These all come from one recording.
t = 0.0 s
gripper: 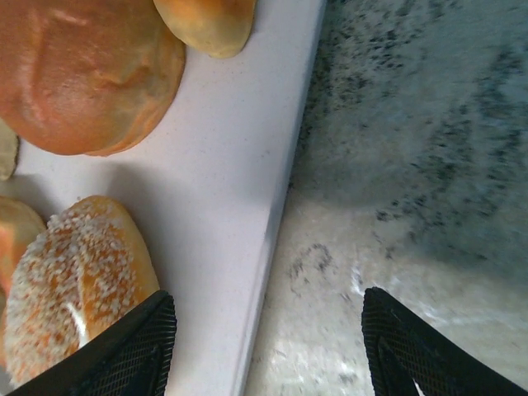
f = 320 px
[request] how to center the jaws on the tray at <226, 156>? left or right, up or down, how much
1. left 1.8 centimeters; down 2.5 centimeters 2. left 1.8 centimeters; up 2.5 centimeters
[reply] 2. left 1.8 centimeters; up 2.5 centimeters
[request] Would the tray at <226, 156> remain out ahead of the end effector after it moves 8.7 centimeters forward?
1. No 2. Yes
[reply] 1. No
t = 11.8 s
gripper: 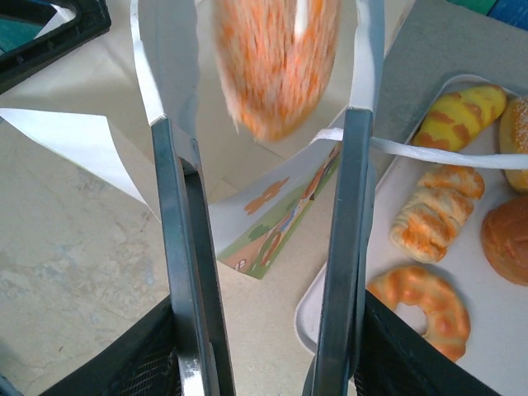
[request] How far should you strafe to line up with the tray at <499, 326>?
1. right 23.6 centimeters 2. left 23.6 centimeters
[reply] 1. right 23.6 centimeters
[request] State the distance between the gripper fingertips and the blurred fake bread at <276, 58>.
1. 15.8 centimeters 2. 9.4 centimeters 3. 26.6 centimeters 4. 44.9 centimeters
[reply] 2. 9.4 centimeters
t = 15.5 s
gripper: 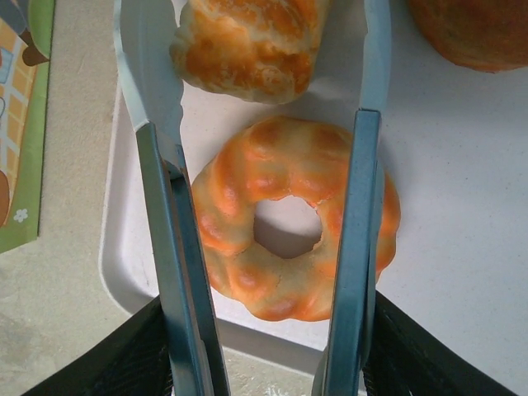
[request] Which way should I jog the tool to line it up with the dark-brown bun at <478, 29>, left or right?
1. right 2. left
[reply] 1. right
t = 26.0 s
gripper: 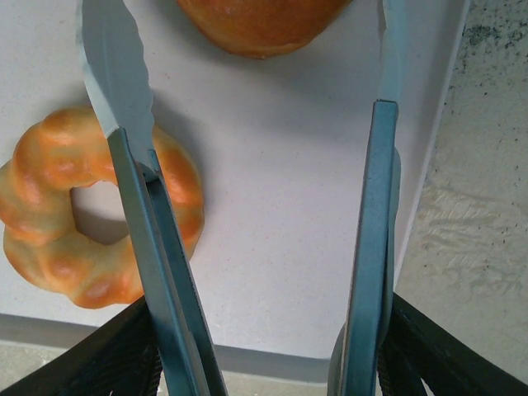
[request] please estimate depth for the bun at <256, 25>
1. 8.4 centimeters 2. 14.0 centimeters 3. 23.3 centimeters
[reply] 2. 14.0 centimeters
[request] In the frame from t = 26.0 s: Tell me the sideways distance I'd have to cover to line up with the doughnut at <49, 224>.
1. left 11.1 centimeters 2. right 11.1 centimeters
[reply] 1. left 11.1 centimeters
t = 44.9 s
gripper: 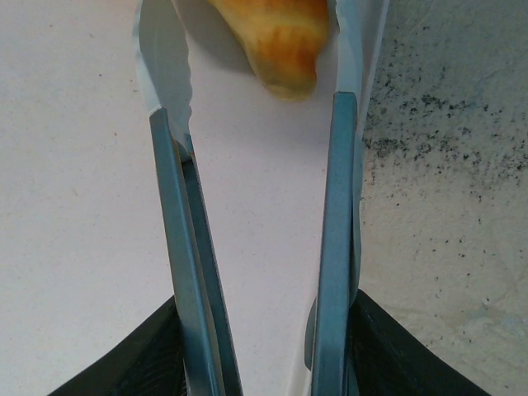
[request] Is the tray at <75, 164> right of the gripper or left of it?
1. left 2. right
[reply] 1. left
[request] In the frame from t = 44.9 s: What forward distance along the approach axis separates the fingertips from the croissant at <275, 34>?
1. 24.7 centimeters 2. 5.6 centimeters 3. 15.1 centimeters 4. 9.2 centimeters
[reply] 4. 9.2 centimeters
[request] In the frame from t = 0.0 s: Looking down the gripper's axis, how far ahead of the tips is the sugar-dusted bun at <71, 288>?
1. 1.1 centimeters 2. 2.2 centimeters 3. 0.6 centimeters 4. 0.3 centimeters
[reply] 2. 2.2 centimeters
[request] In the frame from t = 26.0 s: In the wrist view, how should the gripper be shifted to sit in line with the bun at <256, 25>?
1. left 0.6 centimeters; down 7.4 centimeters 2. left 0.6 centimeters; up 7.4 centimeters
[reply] 2. left 0.6 centimeters; up 7.4 centimeters
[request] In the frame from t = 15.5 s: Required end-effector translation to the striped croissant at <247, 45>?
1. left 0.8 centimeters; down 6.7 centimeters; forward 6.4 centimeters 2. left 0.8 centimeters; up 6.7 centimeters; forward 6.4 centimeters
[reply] 2. left 0.8 centimeters; up 6.7 centimeters; forward 6.4 centimeters
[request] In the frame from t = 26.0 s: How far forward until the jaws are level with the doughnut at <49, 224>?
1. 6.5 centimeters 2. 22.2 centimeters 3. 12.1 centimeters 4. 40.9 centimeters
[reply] 1. 6.5 centimeters
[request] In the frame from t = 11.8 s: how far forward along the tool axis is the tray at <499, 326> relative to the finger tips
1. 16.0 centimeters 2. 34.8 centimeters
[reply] 1. 16.0 centimeters
